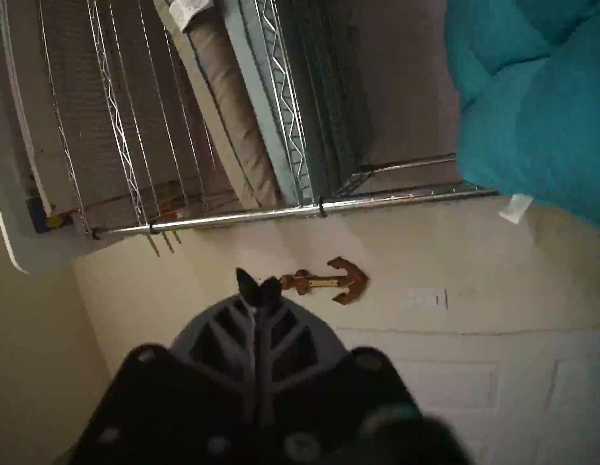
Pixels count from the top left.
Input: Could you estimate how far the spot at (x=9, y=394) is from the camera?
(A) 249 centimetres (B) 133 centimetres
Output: B
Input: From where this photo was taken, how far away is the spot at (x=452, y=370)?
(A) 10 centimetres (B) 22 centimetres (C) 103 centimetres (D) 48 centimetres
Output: C
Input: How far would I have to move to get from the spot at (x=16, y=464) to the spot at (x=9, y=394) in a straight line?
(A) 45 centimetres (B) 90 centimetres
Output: A
